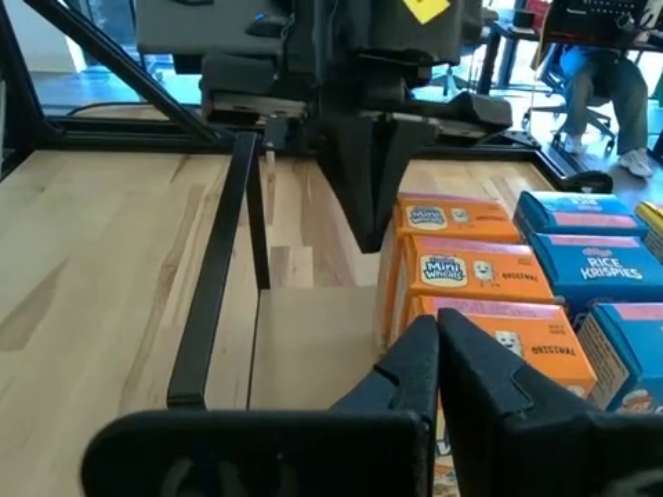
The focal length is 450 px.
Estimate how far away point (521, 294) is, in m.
0.212
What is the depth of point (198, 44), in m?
0.880
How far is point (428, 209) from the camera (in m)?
0.266
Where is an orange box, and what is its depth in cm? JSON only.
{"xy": [445, 216], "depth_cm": 26.1}
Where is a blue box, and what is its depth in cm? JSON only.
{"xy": [558, 213], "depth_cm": 27.6}
